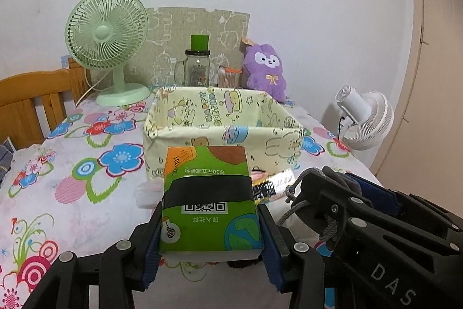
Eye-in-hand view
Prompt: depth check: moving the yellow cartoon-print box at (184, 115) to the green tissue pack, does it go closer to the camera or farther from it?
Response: Closer

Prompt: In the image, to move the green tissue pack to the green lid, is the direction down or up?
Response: Up

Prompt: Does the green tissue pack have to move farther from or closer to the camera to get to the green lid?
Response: Farther

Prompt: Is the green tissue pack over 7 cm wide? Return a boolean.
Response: False

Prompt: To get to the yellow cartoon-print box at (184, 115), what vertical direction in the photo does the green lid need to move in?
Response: Down

